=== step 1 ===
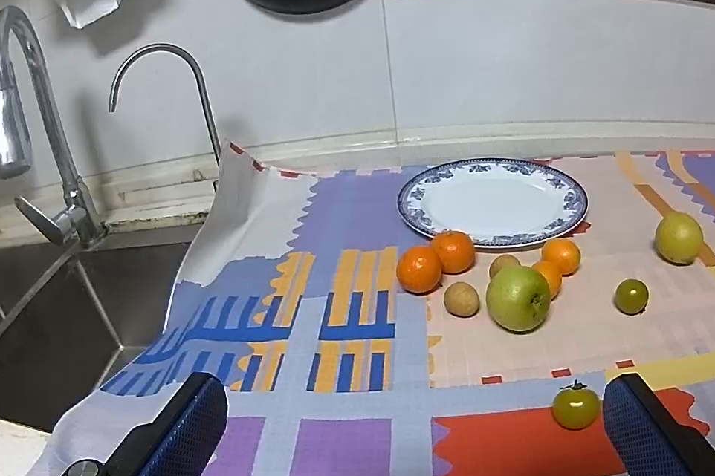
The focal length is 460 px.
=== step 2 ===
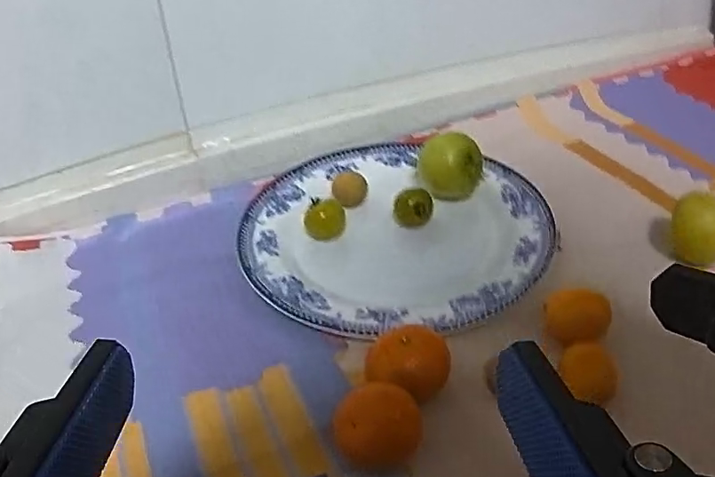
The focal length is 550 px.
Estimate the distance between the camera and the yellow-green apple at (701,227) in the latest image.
Depth: 28.7 centimetres.

